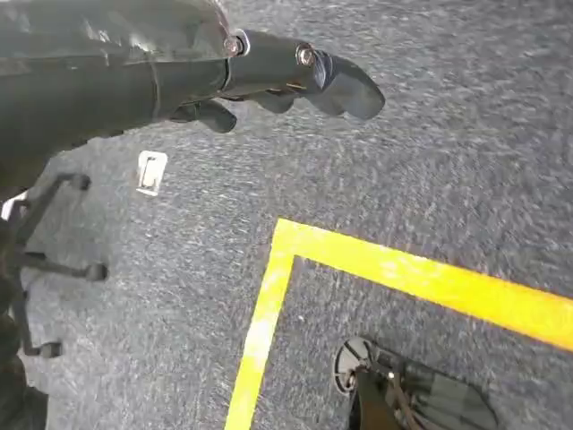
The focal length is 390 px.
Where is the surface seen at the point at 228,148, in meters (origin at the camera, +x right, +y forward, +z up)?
(-0.130, 0.872, 0.150)

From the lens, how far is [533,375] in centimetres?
45.6

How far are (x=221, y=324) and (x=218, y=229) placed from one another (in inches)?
8.03

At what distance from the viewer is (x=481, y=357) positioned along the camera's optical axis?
0.49 meters

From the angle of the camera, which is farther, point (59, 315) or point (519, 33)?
point (59, 315)

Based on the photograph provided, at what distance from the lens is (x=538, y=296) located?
1.537 ft

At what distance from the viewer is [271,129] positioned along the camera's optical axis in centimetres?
80.0

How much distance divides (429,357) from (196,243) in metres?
0.56

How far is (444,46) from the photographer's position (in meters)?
0.60

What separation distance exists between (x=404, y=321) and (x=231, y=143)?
1.734ft

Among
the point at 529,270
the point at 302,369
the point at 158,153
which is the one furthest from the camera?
the point at 158,153

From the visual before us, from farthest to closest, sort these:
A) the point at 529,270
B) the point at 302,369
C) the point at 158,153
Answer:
the point at 158,153, the point at 302,369, the point at 529,270

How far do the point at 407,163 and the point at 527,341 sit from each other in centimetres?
29.5

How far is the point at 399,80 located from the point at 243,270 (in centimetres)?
46.0

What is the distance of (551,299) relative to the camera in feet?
1.51

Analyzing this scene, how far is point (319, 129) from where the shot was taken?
28.50 inches

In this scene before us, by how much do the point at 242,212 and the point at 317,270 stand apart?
8.88 inches

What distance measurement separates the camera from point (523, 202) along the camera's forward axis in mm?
497

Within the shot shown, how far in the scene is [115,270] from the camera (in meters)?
1.09

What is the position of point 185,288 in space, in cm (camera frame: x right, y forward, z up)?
(-23.3, 89.2, -16.9)

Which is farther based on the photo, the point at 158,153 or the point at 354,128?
the point at 158,153

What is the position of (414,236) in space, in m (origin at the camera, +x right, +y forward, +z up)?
(0.194, 0.579, -0.032)
